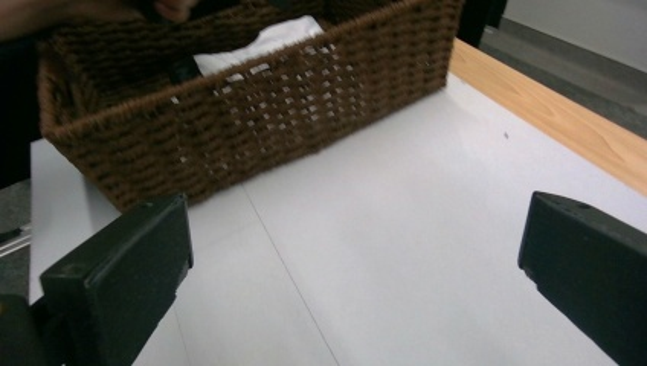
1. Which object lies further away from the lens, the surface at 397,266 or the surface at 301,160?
surface at 301,160
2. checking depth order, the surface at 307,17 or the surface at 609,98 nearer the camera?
surface at 307,17
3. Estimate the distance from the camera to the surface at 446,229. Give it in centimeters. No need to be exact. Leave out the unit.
29
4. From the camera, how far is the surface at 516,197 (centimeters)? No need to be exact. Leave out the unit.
30
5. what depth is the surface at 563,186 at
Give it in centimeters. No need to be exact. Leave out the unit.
30
